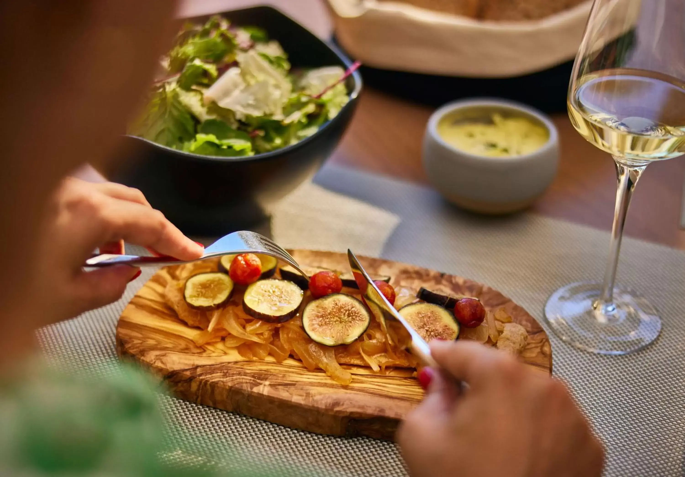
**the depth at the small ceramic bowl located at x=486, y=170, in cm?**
79.7 centimeters

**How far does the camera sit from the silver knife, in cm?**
65.6 centimeters

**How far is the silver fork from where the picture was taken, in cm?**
64.9 centimeters

